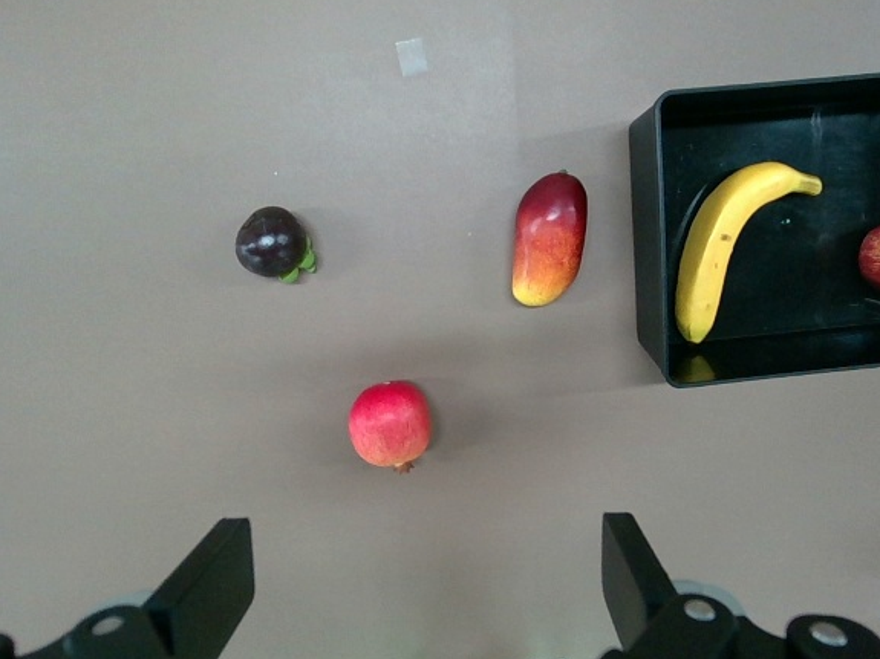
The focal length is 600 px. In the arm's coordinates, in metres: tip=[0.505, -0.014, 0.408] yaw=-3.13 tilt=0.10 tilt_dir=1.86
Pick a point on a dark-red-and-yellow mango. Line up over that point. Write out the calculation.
Dark-red-and-yellow mango: at (551, 236)
Going straight down, the gripper lands at: (445, 290)
Offset right in the image ≈ 0.094 m
Offset up in the image ≈ 0.054 m
Image right, in the arm's axes = (cos(yaw), sin(yaw)) = (cos(-3.13), sin(-3.13)) = (-1.000, -0.012)
Image up, in the arm's axes = (-sin(yaw), cos(yaw)) = (0.012, -1.000)
Move = offset right × image right + offset up × image up = 0.094 × (-1.000, -0.012) + 0.054 × (0.012, -1.000) = (-0.093, -0.055) m
Target = tip + move = (0.505, -0.014) + (-0.093, -0.055) = (0.412, -0.069) m
Distance to move = √((-0.093)² + (-0.055)²) = 0.108 m
Lined up to begin with (within 0.02 m)? 0.108 ≥ 0.02, so no
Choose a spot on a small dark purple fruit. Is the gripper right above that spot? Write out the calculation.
Small dark purple fruit: at (271, 242)
Going straight down, the gripper lands at: (445, 290)
Offset right in the image ≈ -0.144 m
Offset up in the image ≈ 0.055 m
Image right, in the arm's axes = (cos(yaw), sin(yaw)) = (cos(-3.13), sin(-3.13)) = (-1.000, -0.012)
Image up, in the arm's axes = (-sin(yaw), cos(yaw)) = (0.012, -1.000)
Move = offset right × image right + offset up × image up = -0.144 × (-1.000, -0.012) + 0.055 × (0.012, -1.000) = (0.145, -0.053) m
Target = tip + move = (0.505, -0.014) + (0.145, -0.053) = (0.650, -0.067) m
Distance to move = √(0.145² + (-0.053)²) = 0.154 m
Lined up (within 0.02 m)? 0.154 ≥ 0.02, so no
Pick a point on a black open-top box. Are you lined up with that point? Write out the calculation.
Black open-top box: at (649, 220)
Going straight down, the gripper lands at: (445, 290)
Offset right in the image ≈ 0.178 m
Offset up in the image ≈ 0.065 m
Image right, in the arm's axes = (cos(yaw), sin(yaw)) = (cos(-3.13), sin(-3.13)) = (-1.000, -0.012)
Image up, in the arm's axes = (-sin(yaw), cos(yaw)) = (0.012, -1.000)
Move = offset right × image right + offset up × image up = 0.178 × (-1.000, -0.012) + 0.065 × (0.012, -1.000) = (-0.177, -0.067) m
Target = tip + move = (0.505, -0.014) + (-0.177, -0.067) = (0.328, -0.081) m
Distance to move = √((-0.177)² + (-0.067)²) = 0.189 m
Lined up (within 0.02 m)? 0.189 ≥ 0.02, so no
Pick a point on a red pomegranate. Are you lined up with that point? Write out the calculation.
Red pomegranate: at (391, 424)
Going straight down, the gripper lands at: (445, 290)
Offset right in the image ≈ -0.050 m
Offset up in the image ≈ -0.107 m
Image right, in the arm's axes = (cos(yaw), sin(yaw)) = (cos(-3.13), sin(-3.13)) = (-1.000, -0.012)
Image up, in the arm's axes = (-sin(yaw), cos(yaw)) = (0.012, -1.000)
Move = offset right × image right + offset up × image up = -0.050 × (-1.000, -0.012) + (-0.107) × (0.012, -1.000) = (0.049, 0.108) m
Target = tip + move = (0.505, -0.014) + (0.049, 0.108) = (0.554, 0.094) m
Distance to move = √(0.049² + 0.108²) = 0.119 m
Lined up (within 0.02 m)? 0.119 ≥ 0.02, so no
